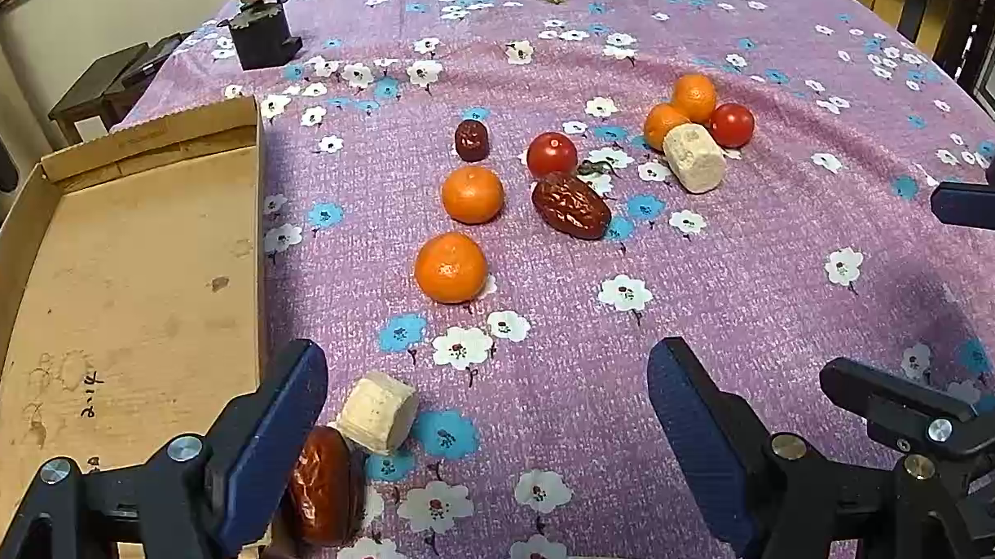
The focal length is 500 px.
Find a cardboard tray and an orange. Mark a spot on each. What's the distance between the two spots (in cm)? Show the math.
Cardboard tray: pixel (114, 328), depth ≈ 22.0 cm
Orange: pixel (450, 273), depth ≈ 22.7 cm
Offset across the image ≈ 19.5 cm
Depth offset = 22.7 − 22.0 = 0.7 cm
Distance = √(offset across the image² + depth offset²) = √(19.5² + 0.7²) = 19.5 cm
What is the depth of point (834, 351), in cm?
19.6
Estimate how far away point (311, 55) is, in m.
0.448
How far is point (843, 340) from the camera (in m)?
0.201
